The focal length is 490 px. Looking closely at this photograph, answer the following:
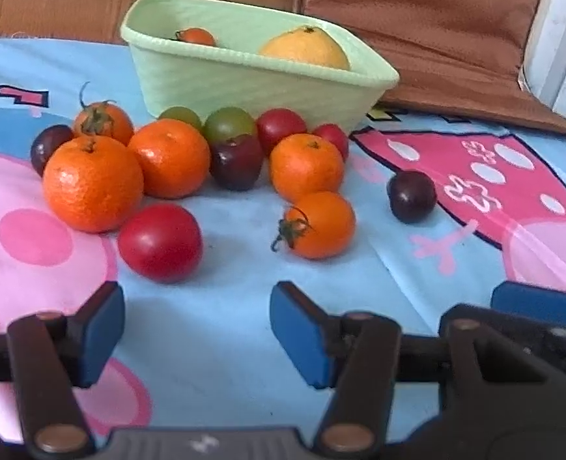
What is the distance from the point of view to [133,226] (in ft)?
0.563

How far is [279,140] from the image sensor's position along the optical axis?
26.7 centimetres

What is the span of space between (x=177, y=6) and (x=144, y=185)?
0.785ft

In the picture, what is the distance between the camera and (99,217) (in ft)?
0.603

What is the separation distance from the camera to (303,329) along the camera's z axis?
123 millimetres

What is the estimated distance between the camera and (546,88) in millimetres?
674

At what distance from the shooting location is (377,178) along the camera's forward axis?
29.3cm

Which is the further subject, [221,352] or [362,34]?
[362,34]

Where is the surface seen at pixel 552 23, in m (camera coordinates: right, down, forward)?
(0.438, -0.303, 0.630)

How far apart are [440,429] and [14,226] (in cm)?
18.0

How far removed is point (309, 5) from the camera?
0.487m

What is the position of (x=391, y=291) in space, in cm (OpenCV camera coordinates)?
(4.9, 2.8, 21.4)

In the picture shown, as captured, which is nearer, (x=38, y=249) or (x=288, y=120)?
(x=38, y=249)

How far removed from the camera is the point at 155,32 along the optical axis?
354 millimetres

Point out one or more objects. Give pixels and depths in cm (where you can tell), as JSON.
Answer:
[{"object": "pale green basket", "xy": [245, 88], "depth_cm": 26.9}, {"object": "small orange-red tomato", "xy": [196, 36]}, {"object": "largest", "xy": [93, 182], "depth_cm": 17.8}, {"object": "red tomato", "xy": [160, 241], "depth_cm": 16.9}]

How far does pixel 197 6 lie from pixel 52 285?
307 mm

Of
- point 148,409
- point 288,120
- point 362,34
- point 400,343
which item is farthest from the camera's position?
point 362,34

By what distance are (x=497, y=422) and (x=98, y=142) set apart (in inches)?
6.98
